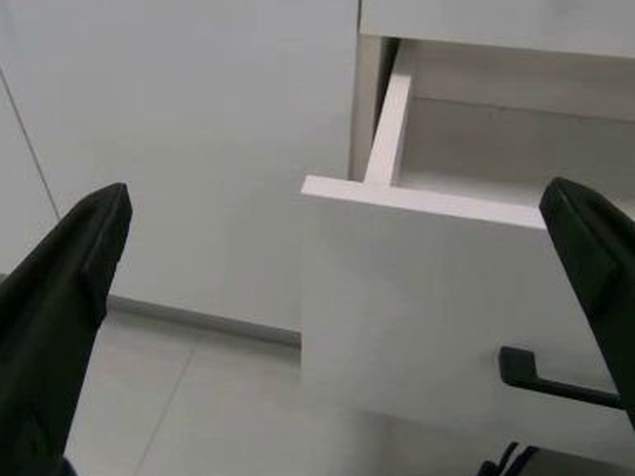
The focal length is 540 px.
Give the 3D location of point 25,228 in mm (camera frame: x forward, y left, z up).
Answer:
(677, 369, 12)

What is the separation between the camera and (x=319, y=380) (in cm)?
39.5

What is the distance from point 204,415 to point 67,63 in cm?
46.4

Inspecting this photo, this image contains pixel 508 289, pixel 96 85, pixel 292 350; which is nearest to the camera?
pixel 508 289

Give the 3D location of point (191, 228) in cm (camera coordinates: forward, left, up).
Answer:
(61.9, 14.4, 1.1)

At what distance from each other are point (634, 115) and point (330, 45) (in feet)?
1.171

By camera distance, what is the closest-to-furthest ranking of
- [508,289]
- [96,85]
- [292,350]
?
1. [508,289]
2. [96,85]
3. [292,350]

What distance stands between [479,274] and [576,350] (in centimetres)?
8.3

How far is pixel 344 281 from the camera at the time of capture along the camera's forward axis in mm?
318

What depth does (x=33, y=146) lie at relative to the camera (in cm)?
59.2

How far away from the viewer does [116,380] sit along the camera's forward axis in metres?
0.754

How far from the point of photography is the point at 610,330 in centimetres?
10.6

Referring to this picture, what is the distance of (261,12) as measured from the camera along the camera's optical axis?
1.475 feet

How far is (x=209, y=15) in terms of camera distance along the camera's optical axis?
0.460 metres

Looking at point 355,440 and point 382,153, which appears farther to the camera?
point 355,440

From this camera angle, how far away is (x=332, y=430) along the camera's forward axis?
2.344 ft

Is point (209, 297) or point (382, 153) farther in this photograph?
point (209, 297)

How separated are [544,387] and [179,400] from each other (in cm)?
53.6

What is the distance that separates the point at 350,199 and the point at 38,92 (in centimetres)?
42.2

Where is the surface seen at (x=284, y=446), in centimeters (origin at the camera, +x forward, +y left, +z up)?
(70.2, 4.3, -26.8)

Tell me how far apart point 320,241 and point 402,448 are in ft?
1.622

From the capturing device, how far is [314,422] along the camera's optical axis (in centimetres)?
72.2
